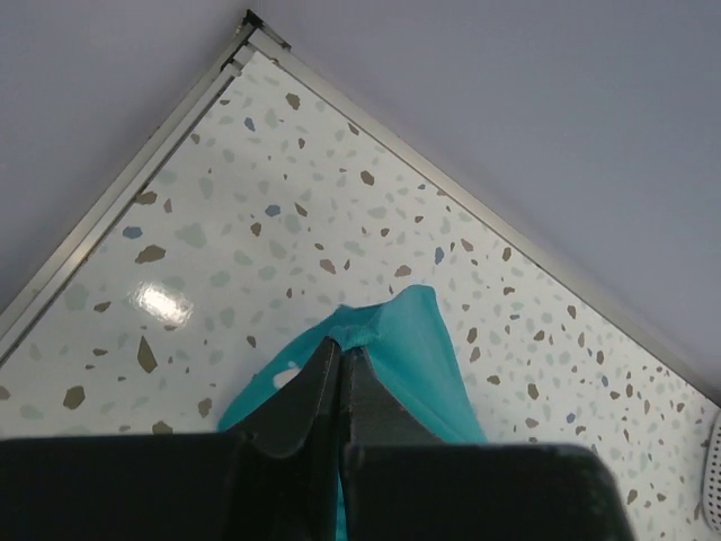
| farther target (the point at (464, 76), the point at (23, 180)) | The point at (464, 76) |
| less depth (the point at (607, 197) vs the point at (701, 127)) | The point at (701, 127) |
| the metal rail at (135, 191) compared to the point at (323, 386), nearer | The point at (323, 386) |
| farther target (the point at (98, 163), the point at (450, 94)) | The point at (450, 94) |
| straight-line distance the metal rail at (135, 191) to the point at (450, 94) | 12.6in |
